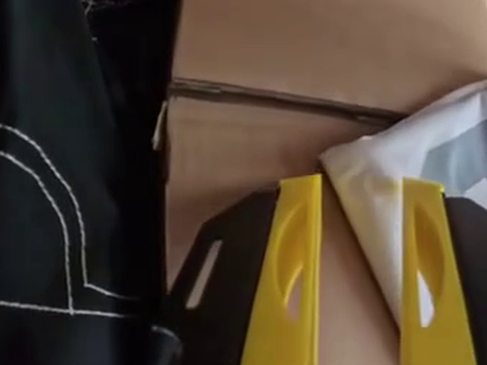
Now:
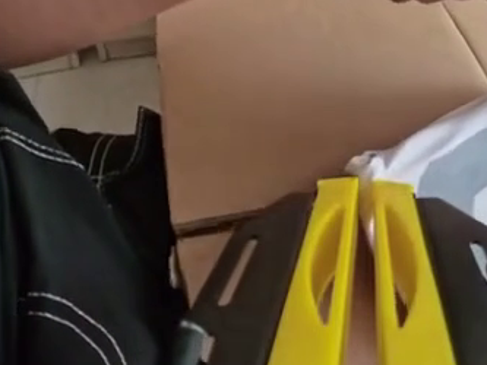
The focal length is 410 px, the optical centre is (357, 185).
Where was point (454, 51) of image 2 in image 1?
[479, 21]
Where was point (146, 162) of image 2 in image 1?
[152, 2]
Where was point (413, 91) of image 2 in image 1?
[437, 35]
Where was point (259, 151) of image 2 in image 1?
[284, 36]
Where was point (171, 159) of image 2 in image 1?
[188, 11]
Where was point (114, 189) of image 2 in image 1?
[104, 21]
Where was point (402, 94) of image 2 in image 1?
[428, 34]
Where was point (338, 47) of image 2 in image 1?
out of view
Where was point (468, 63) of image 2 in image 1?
out of view
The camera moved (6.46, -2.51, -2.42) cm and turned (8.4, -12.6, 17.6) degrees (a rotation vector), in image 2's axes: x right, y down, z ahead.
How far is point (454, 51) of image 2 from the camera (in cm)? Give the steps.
Same point in image 1: (479, 21)
Lens distortion: too large to triangulate
Depth: about 44.7 cm
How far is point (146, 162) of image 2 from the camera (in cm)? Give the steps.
Same point in image 1: (152, 2)
Lens distortion: too large to triangulate
Depth: about 32.2 cm
